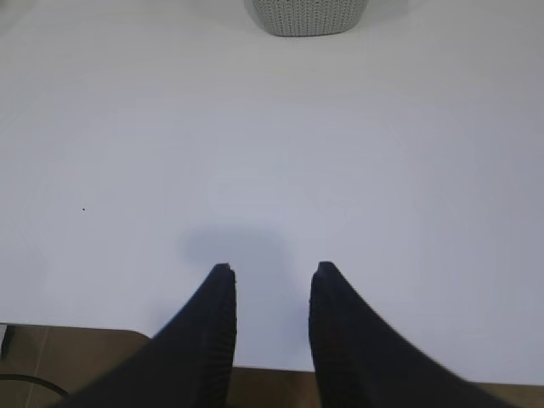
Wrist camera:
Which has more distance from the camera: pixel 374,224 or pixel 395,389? pixel 374,224
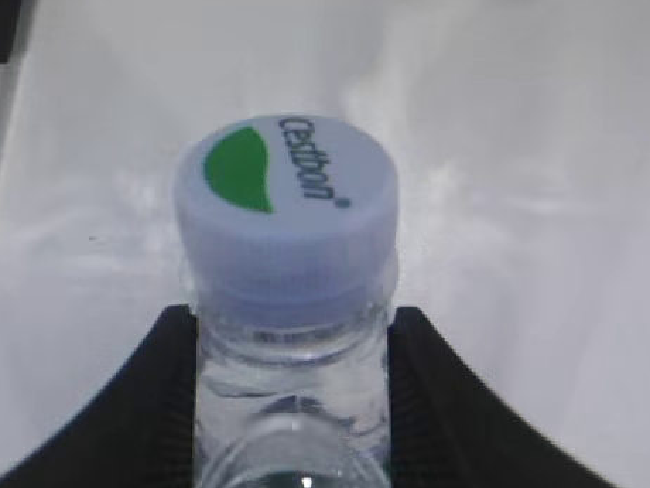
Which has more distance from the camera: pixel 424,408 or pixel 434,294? pixel 434,294
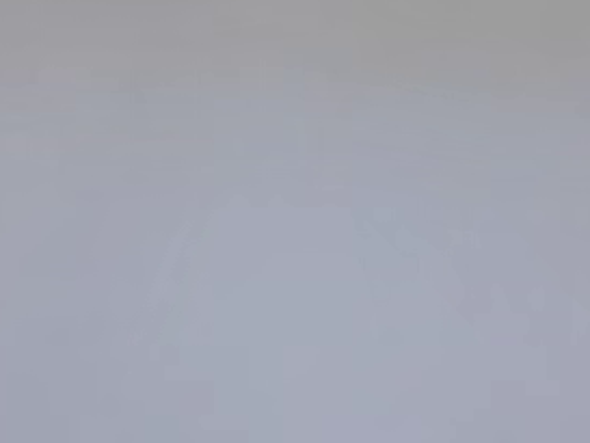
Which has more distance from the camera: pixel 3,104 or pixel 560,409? pixel 3,104
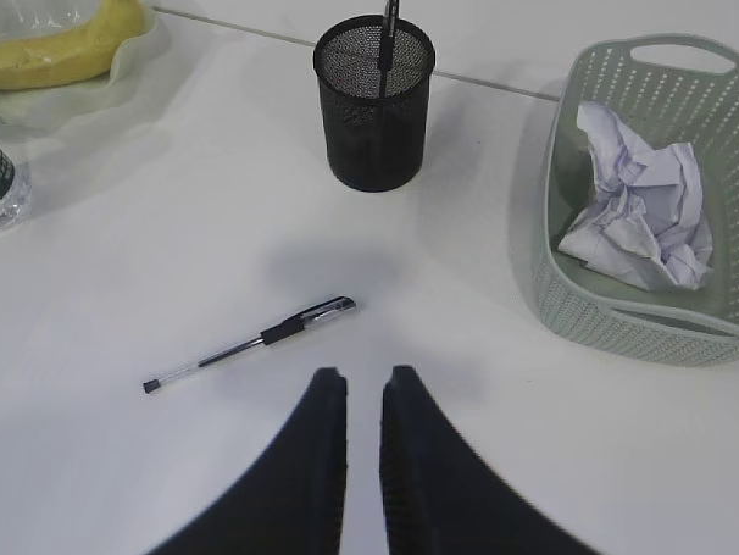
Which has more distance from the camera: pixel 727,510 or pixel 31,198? pixel 31,198
